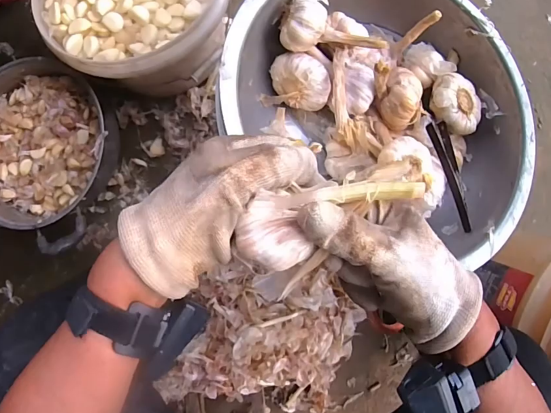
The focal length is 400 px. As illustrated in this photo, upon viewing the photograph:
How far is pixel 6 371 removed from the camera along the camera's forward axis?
0.238m

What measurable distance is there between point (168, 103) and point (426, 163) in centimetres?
48.9

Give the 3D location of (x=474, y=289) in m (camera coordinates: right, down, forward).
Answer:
(0.131, 0.045, 0.232)

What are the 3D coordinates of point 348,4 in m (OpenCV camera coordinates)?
(0.097, -0.227, 0.412)

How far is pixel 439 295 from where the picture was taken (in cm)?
22.4

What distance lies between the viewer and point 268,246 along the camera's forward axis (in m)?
0.228

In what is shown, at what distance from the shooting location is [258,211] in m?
0.224

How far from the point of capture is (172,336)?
0.275 m

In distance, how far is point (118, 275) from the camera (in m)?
0.219

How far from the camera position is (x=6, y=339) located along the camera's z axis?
0.255 meters

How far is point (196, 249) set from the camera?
22.9cm

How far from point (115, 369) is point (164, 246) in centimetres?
9.1

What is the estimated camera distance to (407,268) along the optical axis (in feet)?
0.724

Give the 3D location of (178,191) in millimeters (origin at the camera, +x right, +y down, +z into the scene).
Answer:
(-54, -8, 220)
